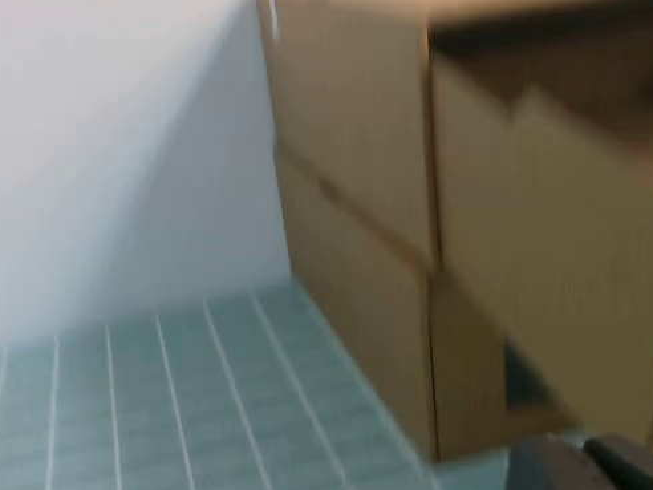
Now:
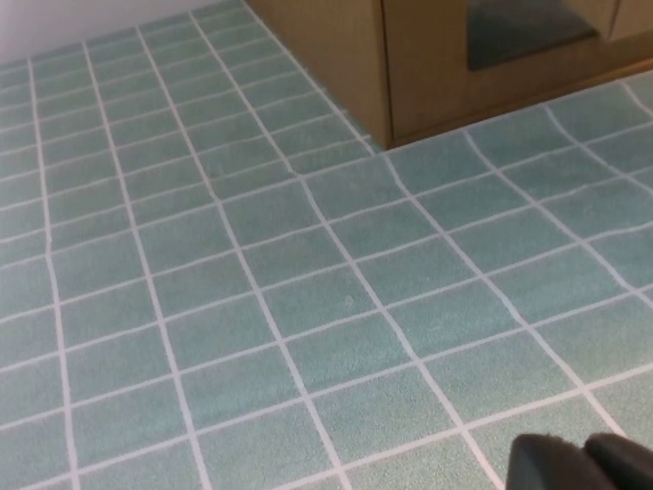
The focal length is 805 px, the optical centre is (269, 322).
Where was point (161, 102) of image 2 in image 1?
[226, 390]
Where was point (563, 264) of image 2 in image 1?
out of view
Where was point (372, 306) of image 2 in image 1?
out of view
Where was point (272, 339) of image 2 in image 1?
out of view
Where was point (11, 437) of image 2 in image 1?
out of view
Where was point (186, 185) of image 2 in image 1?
[248, 486]
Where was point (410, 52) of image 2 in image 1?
[458, 397]
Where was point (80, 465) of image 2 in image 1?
out of view
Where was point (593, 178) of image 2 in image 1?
out of view
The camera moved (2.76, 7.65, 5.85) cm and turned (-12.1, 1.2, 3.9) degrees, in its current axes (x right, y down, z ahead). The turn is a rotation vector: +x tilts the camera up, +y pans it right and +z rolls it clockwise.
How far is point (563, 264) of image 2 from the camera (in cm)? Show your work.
In image 1: out of view, so can't triangulate
Estimated depth ~ 35.6 cm
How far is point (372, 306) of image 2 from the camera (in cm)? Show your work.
In image 1: out of view, so can't triangulate
Estimated depth ~ 35.7 cm
